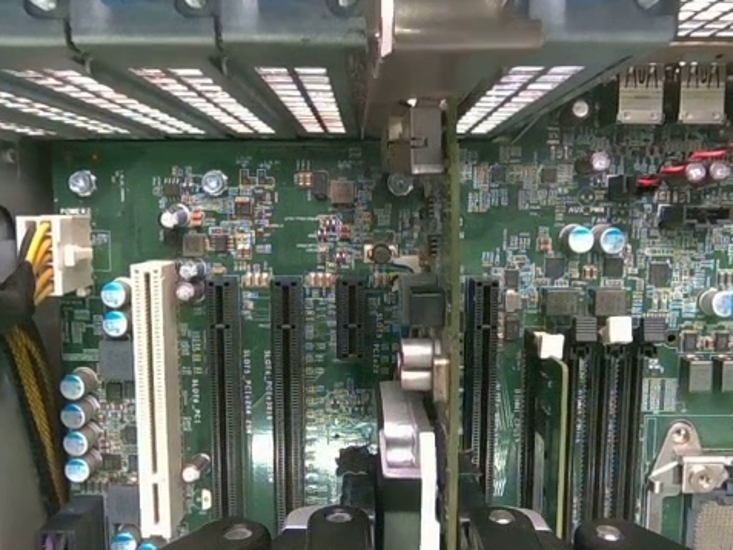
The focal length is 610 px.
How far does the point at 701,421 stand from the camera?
0.197m

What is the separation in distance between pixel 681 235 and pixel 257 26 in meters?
0.161

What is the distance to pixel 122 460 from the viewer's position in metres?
0.200

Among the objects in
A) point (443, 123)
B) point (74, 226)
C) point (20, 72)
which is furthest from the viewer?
point (74, 226)

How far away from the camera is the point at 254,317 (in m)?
0.195

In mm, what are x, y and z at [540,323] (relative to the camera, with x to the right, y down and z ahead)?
(56, 16, 195)

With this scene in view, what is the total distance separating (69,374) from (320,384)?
80 millimetres

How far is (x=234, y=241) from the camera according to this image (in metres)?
0.193

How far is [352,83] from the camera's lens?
10.9cm

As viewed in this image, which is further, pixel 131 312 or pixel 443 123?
pixel 131 312

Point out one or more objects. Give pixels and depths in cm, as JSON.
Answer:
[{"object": "gpu", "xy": [446, 403], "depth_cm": 13.1}, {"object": "motherboard", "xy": [280, 217], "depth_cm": 19.3}]

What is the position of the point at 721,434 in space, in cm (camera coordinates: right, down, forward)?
(11.7, 5.3, 19.7)

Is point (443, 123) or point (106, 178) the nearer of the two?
point (443, 123)

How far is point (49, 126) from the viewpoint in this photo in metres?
0.159

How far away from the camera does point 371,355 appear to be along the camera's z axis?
197mm

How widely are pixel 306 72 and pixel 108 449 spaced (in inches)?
6.05

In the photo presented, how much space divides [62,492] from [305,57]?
175 mm

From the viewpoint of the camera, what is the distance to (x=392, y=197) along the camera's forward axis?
19.2 cm
